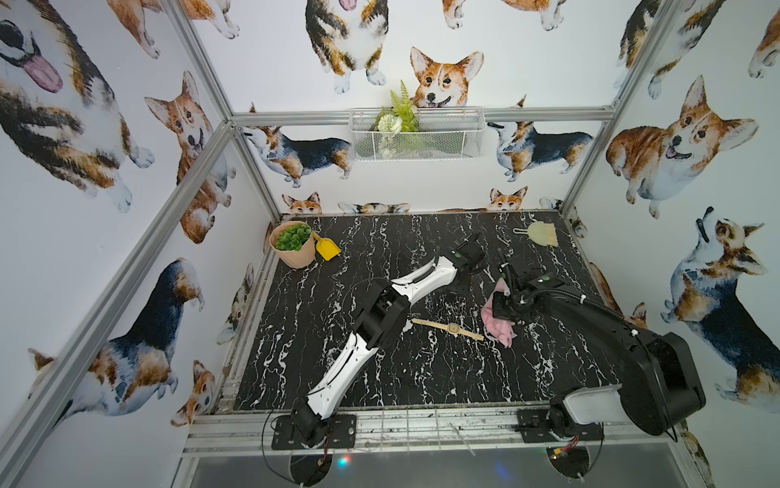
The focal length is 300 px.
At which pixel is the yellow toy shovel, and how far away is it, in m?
(326, 247), 1.120 m
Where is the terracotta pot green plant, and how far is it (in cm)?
(294, 241), 96.7 cm
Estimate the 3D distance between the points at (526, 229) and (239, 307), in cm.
106.7
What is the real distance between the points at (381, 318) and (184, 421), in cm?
57.8
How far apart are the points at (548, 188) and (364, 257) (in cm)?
77.1
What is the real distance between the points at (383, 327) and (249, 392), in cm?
49.1
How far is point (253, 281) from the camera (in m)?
1.092
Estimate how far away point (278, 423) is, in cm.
76.0
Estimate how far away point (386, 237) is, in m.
1.165
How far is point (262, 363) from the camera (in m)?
0.866
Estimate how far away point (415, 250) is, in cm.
112.6
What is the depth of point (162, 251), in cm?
64.0
